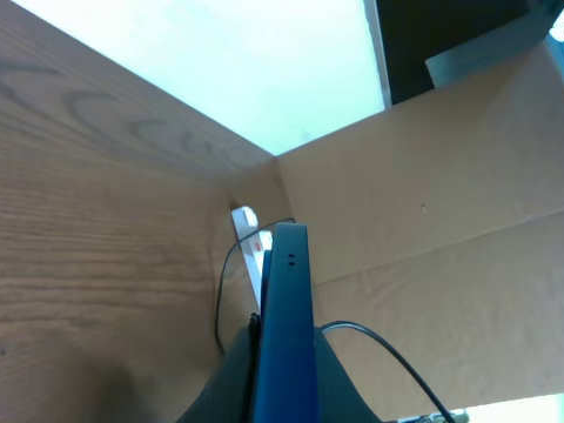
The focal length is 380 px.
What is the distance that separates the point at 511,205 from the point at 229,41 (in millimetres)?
767

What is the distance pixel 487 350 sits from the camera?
36.45 inches

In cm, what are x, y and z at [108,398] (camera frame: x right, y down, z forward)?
(-16.1, 17.4, 35.2)

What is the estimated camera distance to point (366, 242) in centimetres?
105.0

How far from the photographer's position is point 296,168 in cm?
114.7

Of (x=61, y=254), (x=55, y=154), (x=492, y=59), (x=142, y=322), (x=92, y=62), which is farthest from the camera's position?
(x=492, y=59)

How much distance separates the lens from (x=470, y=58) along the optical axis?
38.72 inches

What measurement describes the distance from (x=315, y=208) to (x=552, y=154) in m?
0.600

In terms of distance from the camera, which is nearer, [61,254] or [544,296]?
[61,254]

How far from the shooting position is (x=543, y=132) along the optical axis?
90.6 cm

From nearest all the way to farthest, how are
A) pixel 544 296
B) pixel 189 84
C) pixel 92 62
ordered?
1. pixel 92 62
2. pixel 189 84
3. pixel 544 296

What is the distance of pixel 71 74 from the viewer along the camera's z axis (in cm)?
45.3

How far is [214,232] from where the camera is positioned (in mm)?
664

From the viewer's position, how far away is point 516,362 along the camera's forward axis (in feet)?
2.961

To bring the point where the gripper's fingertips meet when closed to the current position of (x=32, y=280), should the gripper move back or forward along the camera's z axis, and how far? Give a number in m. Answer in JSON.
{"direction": "forward", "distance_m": 0.227}

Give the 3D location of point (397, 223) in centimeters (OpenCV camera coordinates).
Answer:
(31.0, 3.3, 102.3)

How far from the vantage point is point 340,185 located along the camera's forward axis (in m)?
1.091

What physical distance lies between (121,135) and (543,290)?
0.959 metres

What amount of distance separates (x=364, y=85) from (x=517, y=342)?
2.334 ft

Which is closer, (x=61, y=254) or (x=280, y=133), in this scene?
(x=61, y=254)

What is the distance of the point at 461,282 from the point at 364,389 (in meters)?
0.383

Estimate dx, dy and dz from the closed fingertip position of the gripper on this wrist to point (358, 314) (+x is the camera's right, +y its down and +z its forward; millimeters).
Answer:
(210, 246, 942)

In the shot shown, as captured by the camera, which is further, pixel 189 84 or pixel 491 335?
pixel 491 335

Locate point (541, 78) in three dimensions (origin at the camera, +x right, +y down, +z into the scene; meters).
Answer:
(0.628, -0.323, 0.914)

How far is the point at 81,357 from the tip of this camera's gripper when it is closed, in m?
0.320

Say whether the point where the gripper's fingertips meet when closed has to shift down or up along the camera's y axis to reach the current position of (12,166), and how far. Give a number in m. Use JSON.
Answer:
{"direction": "up", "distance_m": 0.074}

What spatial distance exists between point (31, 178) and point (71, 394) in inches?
7.77
